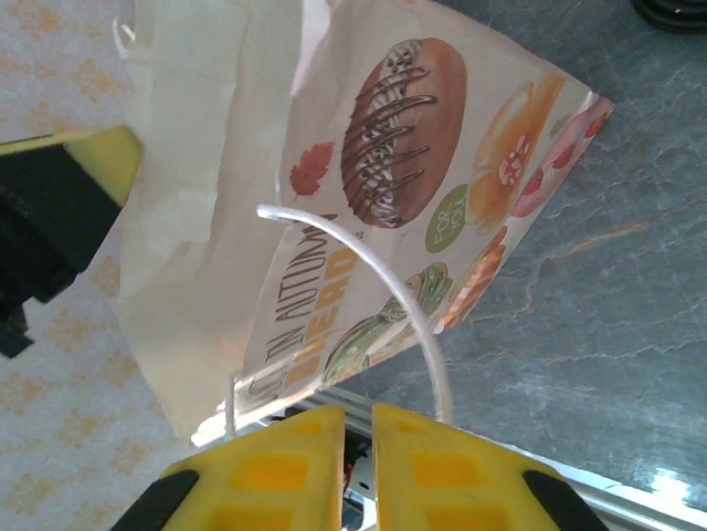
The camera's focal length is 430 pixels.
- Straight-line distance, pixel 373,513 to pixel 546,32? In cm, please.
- Approximately 53.0 centimeters.
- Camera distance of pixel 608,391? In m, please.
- Depth: 0.319 meters.
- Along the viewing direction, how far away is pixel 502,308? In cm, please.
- Its depth is about 37.2 centimeters.
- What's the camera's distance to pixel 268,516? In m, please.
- 0.058 meters or so.
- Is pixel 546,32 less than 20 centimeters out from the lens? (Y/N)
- N
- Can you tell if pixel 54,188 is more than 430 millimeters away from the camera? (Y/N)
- N
